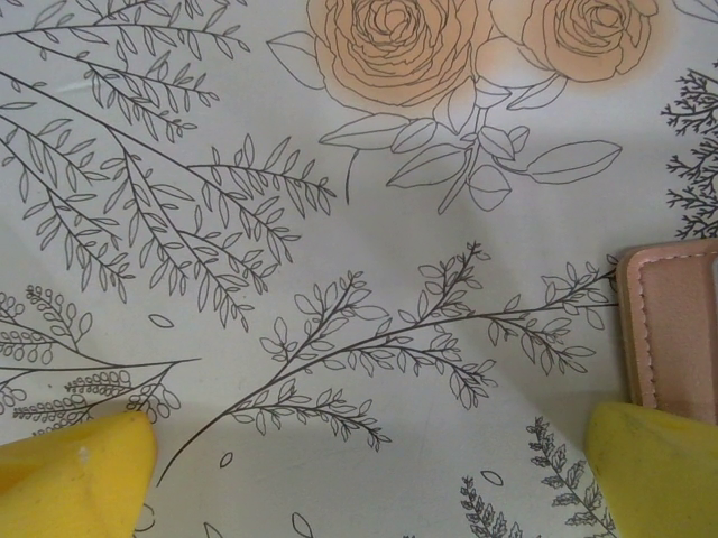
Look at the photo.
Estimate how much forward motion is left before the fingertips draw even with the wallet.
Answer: 10 millimeters in the pointing direction.
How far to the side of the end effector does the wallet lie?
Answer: From here, 61 millimeters right.
